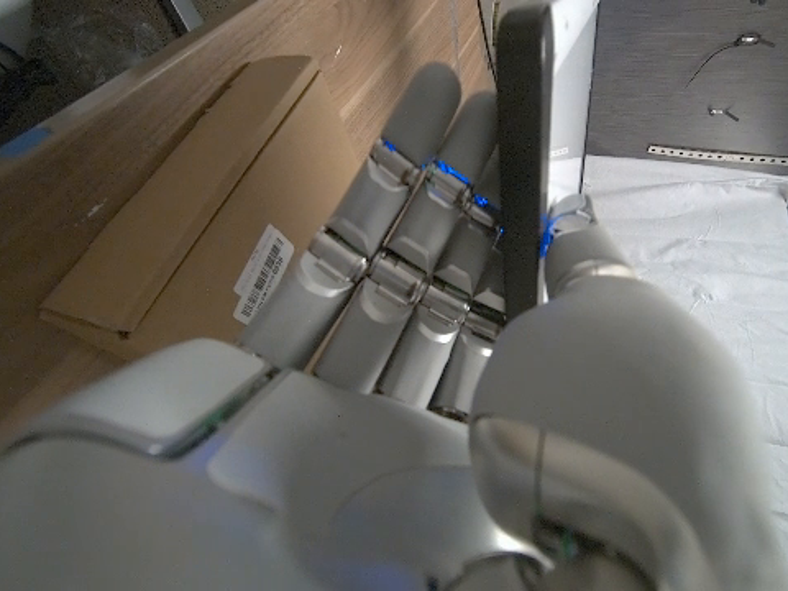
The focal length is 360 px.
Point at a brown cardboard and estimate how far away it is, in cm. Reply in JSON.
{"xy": [260, 169], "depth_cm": 24.3}
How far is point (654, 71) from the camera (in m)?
1.965
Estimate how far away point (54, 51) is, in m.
0.859
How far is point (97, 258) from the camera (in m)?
0.210
